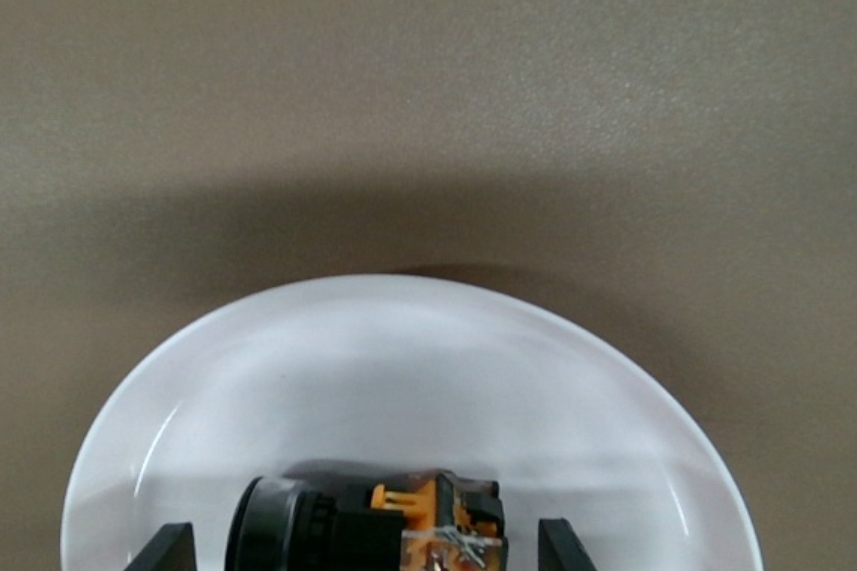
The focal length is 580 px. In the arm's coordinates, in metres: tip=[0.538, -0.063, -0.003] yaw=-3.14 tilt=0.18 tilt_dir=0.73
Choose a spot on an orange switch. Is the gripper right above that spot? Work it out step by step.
Orange switch: pixel (373, 565)
Spot straight below the gripper: (366, 531)
Error right in the image ≈ 0.007 m
Error up in the image ≈ 0.006 m, ignoring height (the point only appears below the landing spot because of the viewpoint)
Image right, in the arm's axes = (cos(yaw), sin(yaw)) = (cos(-3.14), sin(-3.14)) = (-1.000, -0.002)
Image up, in the arm's axes = (-sin(yaw), cos(yaw)) = (0.002, -1.000)
Move = error right × image right + error up × image up = 0.007 × (-1.000, -0.002) + 0.006 × (0.002, -1.000) = (-0.007, -0.006) m
Target = tip + move = (0.538, -0.063) + (-0.007, -0.006) = (0.531, -0.069) m
Length of the move = √((-0.007)² + (-0.006)²) = 0.009 m
Lined up (within 0.02 m)? 0.009 < 0.02, so yes
